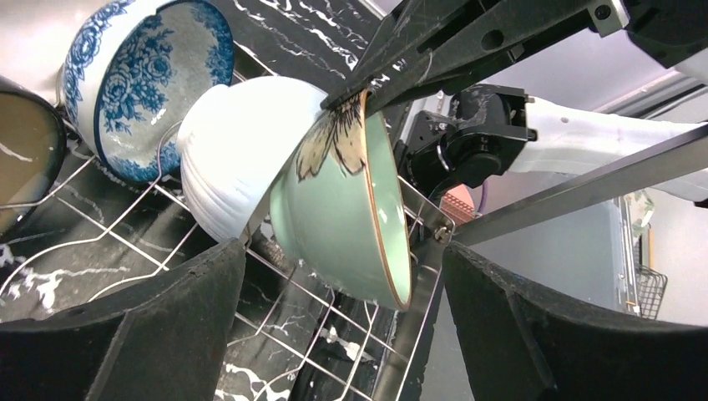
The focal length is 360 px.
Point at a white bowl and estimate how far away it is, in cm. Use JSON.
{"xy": [246, 123], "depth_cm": 19.6}
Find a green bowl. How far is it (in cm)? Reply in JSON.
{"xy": [337, 217], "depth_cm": 15.7}
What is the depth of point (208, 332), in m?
0.112
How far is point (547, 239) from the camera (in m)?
0.579
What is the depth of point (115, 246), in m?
0.266
